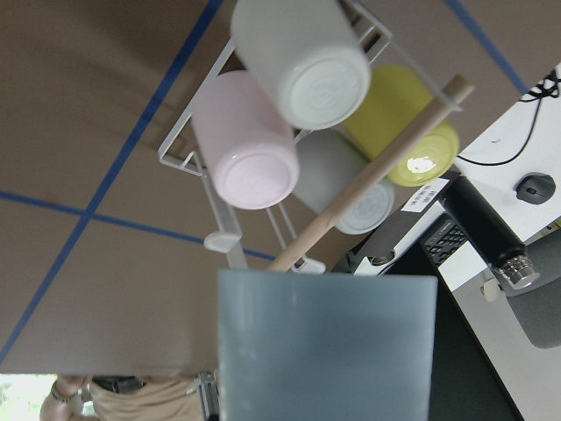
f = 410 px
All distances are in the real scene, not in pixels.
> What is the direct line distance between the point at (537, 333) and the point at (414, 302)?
My estimate is 201.2 cm.
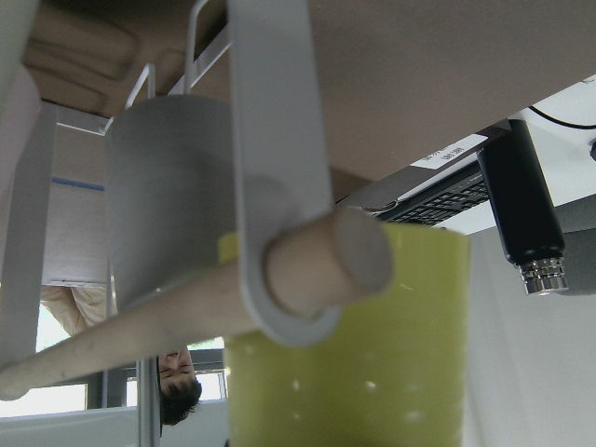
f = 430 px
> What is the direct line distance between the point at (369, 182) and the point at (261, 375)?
My estimate is 36.3 cm.
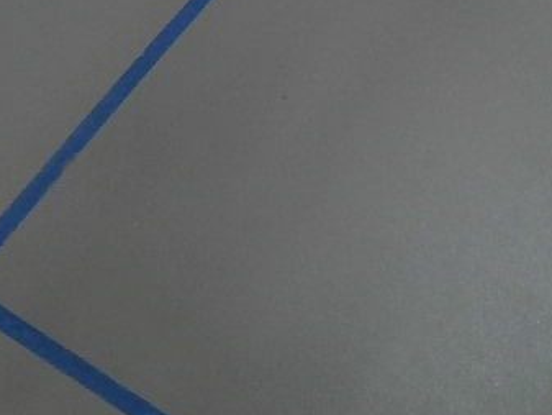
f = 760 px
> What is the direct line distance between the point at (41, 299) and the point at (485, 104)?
My estimate is 26.7 cm.
